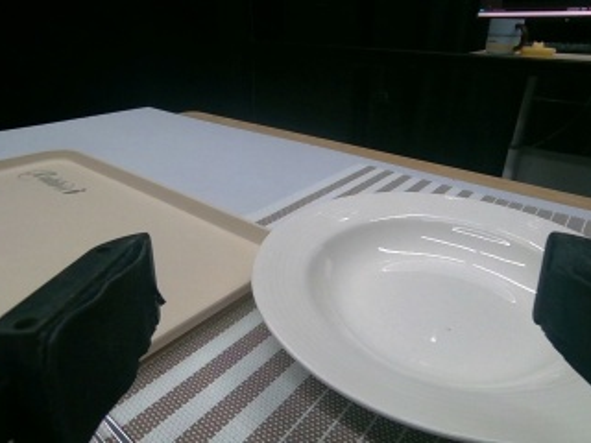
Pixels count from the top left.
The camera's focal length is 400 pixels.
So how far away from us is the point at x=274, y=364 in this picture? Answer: Approx. 20.2 cm.
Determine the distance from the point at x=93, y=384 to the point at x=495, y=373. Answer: Approx. 17.6 cm.
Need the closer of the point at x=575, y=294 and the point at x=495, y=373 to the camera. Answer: The point at x=575, y=294.
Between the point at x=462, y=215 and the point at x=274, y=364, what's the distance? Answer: Approx. 17.3 cm.
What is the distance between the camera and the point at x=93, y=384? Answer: Approx. 6.7 cm.
